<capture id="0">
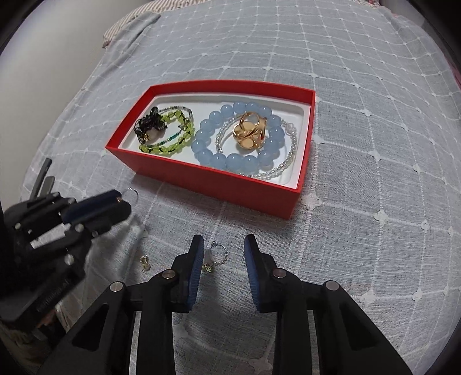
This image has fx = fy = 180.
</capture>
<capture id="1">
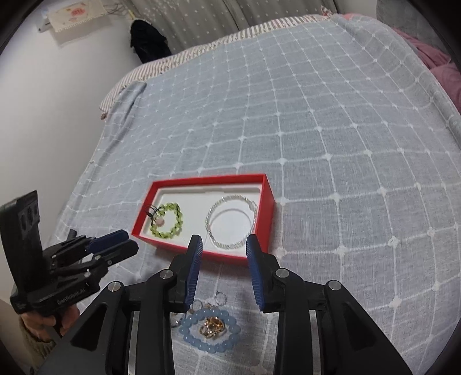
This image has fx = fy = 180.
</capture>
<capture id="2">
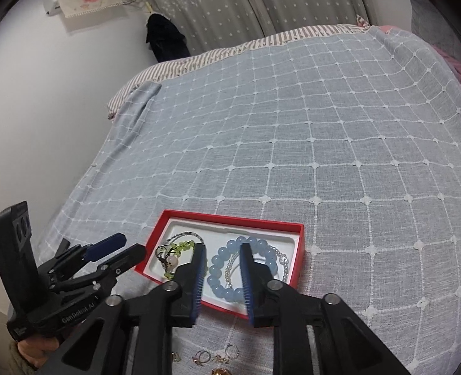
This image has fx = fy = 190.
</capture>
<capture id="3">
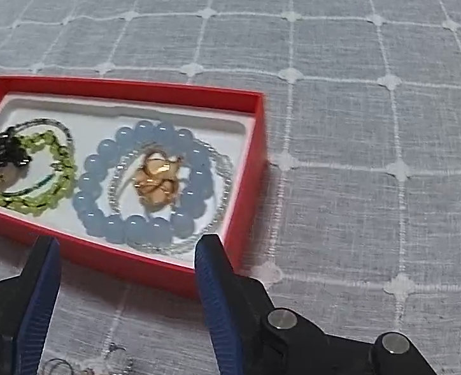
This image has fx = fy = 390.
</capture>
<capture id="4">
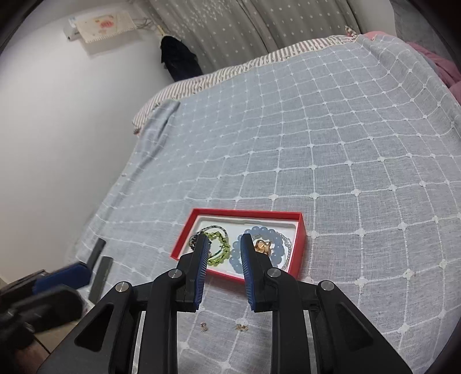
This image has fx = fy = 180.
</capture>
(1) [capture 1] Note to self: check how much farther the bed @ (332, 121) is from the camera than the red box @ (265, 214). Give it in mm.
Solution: 79 mm farther.
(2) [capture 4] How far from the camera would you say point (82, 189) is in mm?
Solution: 1258 mm or so.
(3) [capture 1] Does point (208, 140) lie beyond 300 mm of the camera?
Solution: yes
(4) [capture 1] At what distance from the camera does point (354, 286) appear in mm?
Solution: Approximately 132 mm.
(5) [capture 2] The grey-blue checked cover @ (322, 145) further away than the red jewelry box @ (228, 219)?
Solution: yes
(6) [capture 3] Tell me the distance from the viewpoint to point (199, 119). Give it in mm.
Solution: Roughly 209 mm from the viewpoint.
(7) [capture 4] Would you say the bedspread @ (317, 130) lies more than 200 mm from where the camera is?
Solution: yes
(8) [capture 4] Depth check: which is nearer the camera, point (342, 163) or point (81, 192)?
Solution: I'd say point (342, 163).
